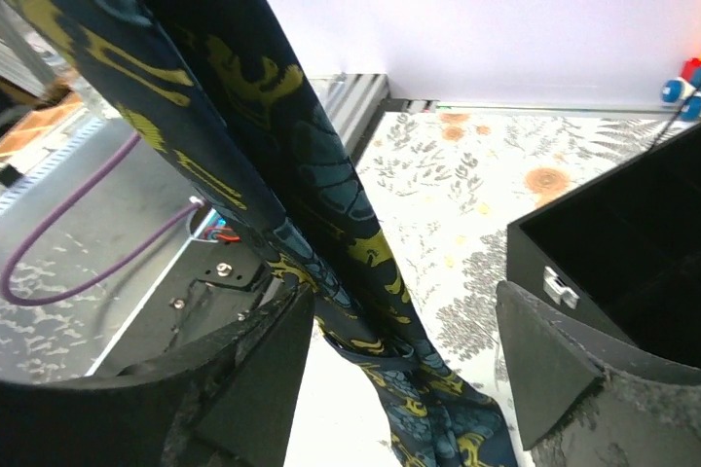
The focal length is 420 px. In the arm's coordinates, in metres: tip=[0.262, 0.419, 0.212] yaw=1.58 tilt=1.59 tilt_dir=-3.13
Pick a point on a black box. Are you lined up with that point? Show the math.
Black box: pixel (698, 209)
Where the gripper would land if lowered vertically: (449, 447)
Gap right in the picture ≈ 0.219 m
Gap up in the picture ≈ 0.160 m
Picture right, in the arm's axes = (cos(yaw), sin(yaw)) = (cos(1.58), sin(1.58)) = (-0.009, 1.000)
Picture up, in the arm's axes = (-sin(yaw), cos(yaw)) = (-1.000, -0.009)
Move = gap right · picture right + gap up · picture up = 0.219 · (-0.009, 1.000) + 0.160 · (-1.000, -0.009) = (-0.162, 0.218) m
Goal = tip + move = (0.262, 0.419) + (-0.162, 0.218) = (0.100, 0.637) m
Distance to move = √((-0.162)² + 0.218²) = 0.272 m
Lined up (within 0.02 m)? 0.272 ≥ 0.02, so no
